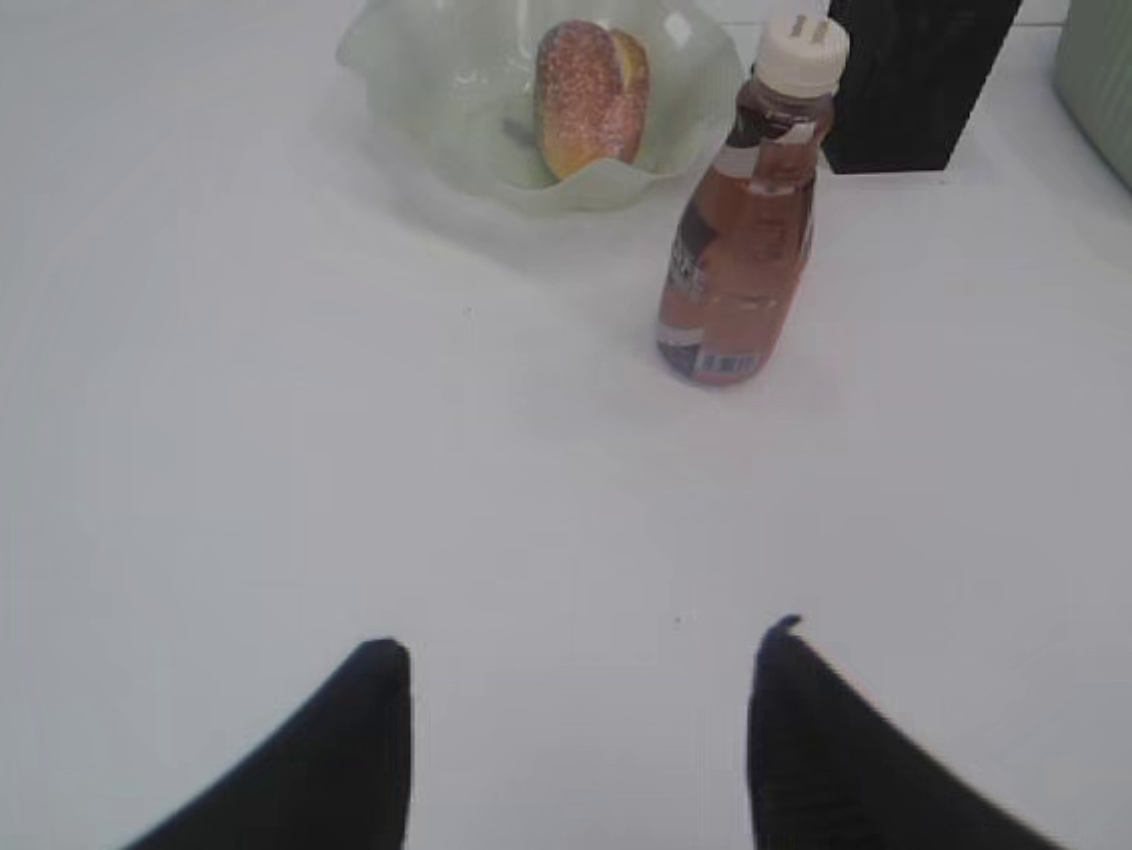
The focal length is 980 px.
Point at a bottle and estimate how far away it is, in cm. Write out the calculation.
Location: (738, 255)
Endpoints: (704, 180), (811, 216)
Size in pixels = sqrt((811 - 704)^2 + (216 - 180)^2) = 113 px
True size: about 4.5 cm
Distance from the camera = focal length * true size / size in pixels = 980 * 4.5 / 113 = 39.0 cm
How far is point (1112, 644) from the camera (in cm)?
40.0
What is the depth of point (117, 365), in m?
0.438
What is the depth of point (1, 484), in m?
0.397
